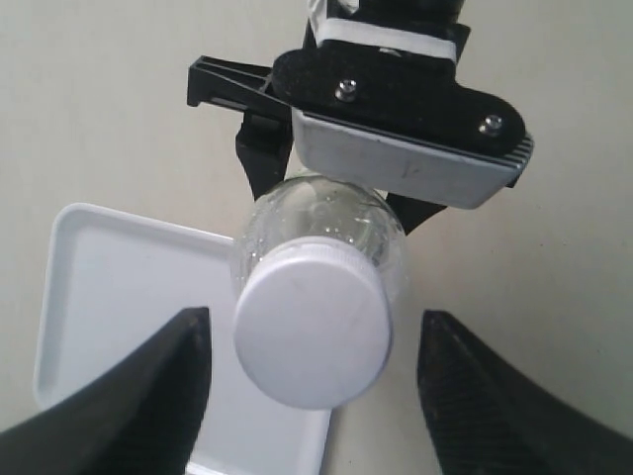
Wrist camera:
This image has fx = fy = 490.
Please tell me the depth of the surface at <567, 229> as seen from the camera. About 0.308 metres.
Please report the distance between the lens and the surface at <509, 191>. That's 0.316 metres.
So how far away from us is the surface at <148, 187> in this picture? It's roughly 0.393 metres from the lens.
